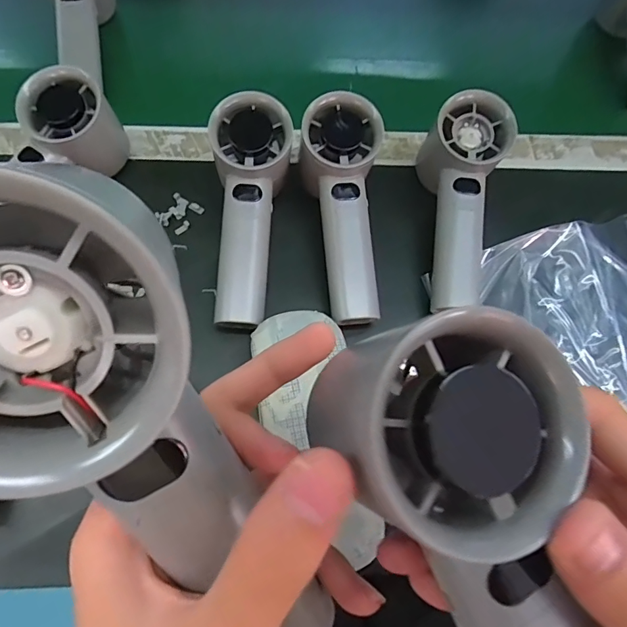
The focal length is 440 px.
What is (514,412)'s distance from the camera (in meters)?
0.106

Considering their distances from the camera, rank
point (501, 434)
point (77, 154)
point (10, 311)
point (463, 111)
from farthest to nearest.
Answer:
1. point (463, 111)
2. point (77, 154)
3. point (501, 434)
4. point (10, 311)

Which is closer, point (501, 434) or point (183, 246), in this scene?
point (501, 434)

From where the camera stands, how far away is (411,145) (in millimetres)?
393

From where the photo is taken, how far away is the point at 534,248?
357mm

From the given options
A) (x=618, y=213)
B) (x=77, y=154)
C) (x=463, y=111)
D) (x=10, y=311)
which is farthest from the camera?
(x=618, y=213)

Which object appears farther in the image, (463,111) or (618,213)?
(618,213)

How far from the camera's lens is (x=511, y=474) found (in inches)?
4.10

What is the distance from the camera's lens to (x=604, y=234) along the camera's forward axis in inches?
14.12

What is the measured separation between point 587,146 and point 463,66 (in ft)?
2.761

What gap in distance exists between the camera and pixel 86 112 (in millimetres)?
305

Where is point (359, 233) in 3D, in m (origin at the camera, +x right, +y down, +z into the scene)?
(0.032, -0.056, 0.319)

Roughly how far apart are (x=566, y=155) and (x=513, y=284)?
0.501 feet

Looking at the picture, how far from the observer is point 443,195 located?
33.6 centimetres

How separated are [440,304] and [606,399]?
0.581 feet

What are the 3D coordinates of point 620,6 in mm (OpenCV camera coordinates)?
(304, -304, 472)

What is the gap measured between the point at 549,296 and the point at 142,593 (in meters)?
0.334

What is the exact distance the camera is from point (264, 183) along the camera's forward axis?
1.040 feet

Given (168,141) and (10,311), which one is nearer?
(10,311)

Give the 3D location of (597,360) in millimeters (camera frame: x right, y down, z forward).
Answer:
(204, 35, 325)

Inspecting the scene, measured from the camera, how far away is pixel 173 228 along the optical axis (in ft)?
1.105

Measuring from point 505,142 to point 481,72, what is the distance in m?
0.832

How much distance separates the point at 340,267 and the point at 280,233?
76 mm
